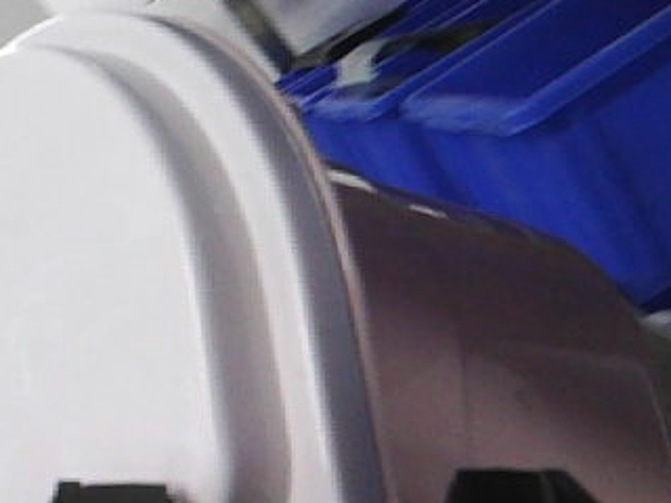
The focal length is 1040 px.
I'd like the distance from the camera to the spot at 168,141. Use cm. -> Approx. 12.7 centimetres
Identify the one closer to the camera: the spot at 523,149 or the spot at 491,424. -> The spot at 491,424
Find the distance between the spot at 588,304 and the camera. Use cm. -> Approx. 18.3 centimetres
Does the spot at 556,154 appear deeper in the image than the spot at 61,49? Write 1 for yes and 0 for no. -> 1
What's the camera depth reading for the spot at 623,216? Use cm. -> Approx. 70.8 centimetres
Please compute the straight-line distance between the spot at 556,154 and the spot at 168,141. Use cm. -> Approx. 59.1 centimetres
